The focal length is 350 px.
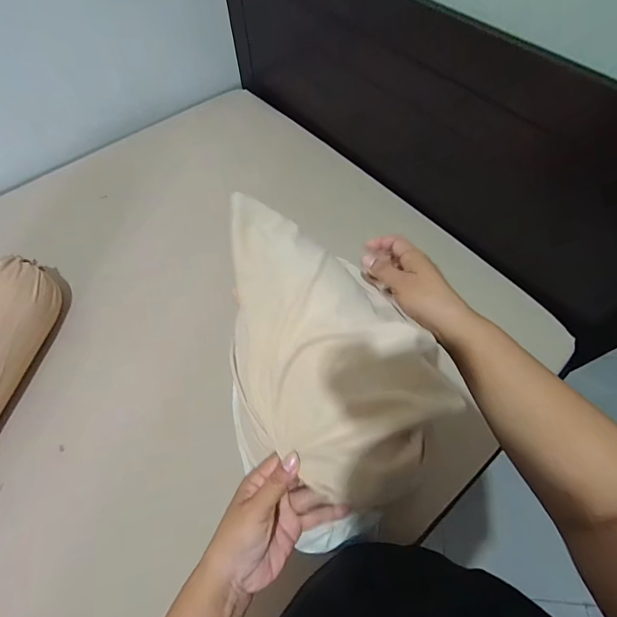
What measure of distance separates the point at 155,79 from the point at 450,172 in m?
1.38

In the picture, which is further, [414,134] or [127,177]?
[127,177]

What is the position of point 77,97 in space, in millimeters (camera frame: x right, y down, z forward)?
(-960, -878, 1468)

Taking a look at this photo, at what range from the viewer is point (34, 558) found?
83.0 centimetres

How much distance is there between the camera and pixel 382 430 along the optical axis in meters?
0.28

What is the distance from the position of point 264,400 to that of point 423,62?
909 mm

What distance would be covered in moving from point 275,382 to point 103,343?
0.84 metres

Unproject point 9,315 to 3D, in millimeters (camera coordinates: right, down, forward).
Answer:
(-740, 18, 874)

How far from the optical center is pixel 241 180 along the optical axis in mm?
1475

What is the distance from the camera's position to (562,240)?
88.1cm

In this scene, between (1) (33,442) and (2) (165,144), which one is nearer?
(1) (33,442)

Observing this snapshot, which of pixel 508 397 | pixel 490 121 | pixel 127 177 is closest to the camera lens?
pixel 508 397

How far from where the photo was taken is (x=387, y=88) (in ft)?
3.32

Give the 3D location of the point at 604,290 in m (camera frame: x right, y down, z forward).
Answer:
(0.707, -0.042, 0.844)

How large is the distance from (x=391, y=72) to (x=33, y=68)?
4.458ft

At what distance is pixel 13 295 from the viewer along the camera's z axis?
0.89m

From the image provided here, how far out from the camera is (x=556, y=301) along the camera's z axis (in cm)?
95.7

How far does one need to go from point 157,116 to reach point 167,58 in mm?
244

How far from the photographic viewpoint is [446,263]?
1167 millimetres

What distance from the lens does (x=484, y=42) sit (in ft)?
2.44

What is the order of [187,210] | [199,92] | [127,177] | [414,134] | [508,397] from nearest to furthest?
[508,397] < [414,134] < [127,177] < [187,210] < [199,92]

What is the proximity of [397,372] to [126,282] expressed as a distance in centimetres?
102.3

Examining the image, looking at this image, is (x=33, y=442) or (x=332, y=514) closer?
(x=332, y=514)
